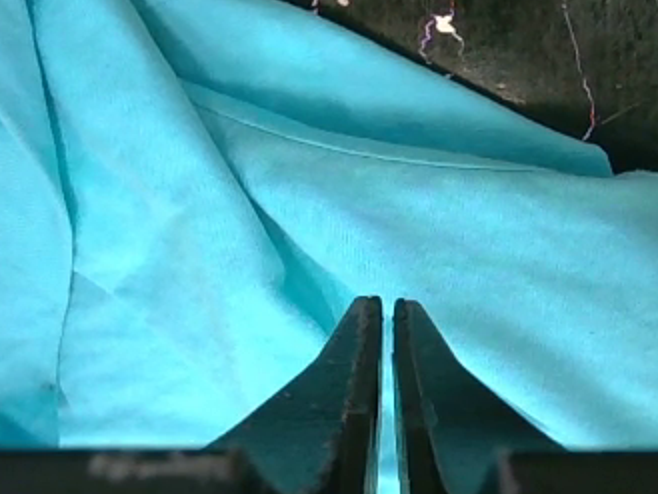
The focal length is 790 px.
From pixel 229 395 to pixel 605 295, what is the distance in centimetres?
11.6

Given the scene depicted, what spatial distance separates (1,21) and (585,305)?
0.164m

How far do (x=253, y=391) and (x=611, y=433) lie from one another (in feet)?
0.337

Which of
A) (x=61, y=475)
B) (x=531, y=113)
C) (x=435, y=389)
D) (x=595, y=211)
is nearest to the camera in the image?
(x=61, y=475)

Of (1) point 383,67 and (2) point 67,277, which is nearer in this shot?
(1) point 383,67

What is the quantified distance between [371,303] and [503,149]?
0.093 m

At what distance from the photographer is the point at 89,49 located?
0.653ft

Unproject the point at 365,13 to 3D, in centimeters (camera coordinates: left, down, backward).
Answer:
(-1.0, -6.4, -21.2)

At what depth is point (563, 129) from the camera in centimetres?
22.1

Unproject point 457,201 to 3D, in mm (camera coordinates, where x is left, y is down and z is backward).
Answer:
(-34, -12, -205)

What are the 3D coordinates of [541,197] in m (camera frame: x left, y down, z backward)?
(-0.056, -0.013, -0.201)

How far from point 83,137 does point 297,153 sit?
5.7 cm

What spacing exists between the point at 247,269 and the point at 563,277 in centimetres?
8.5

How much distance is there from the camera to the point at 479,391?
9.8cm

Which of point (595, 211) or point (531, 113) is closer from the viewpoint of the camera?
point (595, 211)

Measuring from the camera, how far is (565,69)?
8.36 inches

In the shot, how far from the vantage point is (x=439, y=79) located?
0.702ft

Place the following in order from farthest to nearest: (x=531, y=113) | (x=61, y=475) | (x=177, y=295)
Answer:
1. (x=177, y=295)
2. (x=531, y=113)
3. (x=61, y=475)

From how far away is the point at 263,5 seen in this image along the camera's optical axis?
20.6 centimetres

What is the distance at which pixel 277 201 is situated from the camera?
0.211 m

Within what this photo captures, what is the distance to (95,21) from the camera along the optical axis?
0.644 ft

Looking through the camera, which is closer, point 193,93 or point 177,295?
point 193,93

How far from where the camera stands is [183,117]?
202mm
